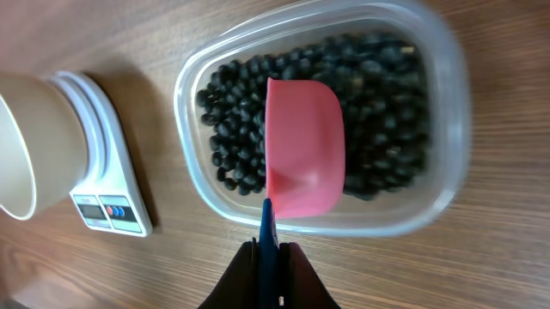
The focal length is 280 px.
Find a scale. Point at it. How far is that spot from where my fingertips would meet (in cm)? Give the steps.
Where the fingertips would meet: pixel (271, 256), depth: about 9.5 cm
Scale: pixel (106, 196), depth: about 36.3 cm
Forward = object depth - fingertip depth = 36.3 - 9.5 = 26.8 cm
Right of the fingertips: about -21.7 cm
Down from the fingertips: about 2.0 cm
Straight-line distance = sqrt(forward^2 + right^2 + down^2) = sqrt(26.8^2 + (-21.7)^2 + 2.0^2) = 34.5 cm
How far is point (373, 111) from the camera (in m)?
0.152
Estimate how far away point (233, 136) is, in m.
0.189
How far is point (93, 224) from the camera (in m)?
0.416
